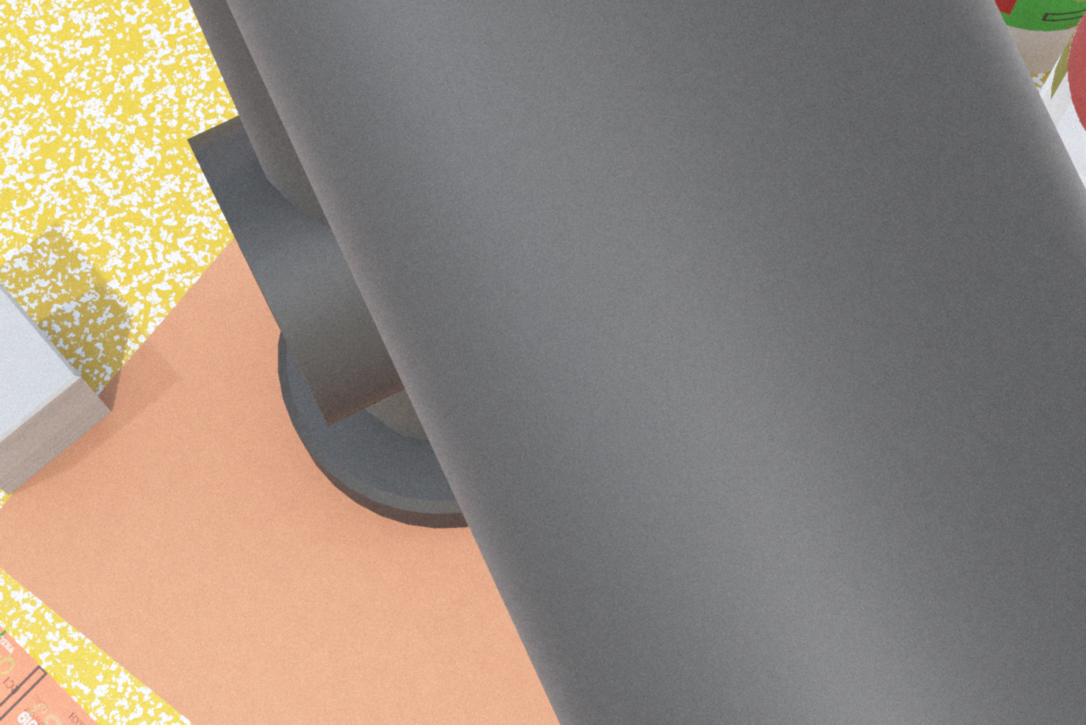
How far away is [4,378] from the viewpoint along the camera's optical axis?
27.42 inches

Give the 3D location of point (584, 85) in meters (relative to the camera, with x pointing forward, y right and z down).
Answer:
(0.170, 0.004, -0.026)

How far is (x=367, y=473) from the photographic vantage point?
0.701 metres

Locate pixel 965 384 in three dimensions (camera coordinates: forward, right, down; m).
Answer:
(0.168, 0.039, 0.002)

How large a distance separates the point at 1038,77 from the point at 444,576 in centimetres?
32.9

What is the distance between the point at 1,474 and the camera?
714 millimetres

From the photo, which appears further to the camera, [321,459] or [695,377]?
[321,459]

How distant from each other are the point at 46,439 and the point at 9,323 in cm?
4.9

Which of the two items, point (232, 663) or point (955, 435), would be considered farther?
point (232, 663)

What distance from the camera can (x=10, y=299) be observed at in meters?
0.706

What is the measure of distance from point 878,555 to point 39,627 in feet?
1.988

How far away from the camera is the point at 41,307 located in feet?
2.492

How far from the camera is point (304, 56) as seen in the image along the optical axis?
0.186m

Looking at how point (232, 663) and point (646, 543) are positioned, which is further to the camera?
point (232, 663)

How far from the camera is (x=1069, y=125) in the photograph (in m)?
0.619

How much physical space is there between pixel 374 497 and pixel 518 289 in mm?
533

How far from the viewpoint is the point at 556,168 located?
0.171m

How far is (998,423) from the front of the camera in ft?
0.551

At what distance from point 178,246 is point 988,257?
24.66 inches

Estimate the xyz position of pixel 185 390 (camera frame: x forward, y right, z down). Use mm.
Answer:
(748, -145, 11)

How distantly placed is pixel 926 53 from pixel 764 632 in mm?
57
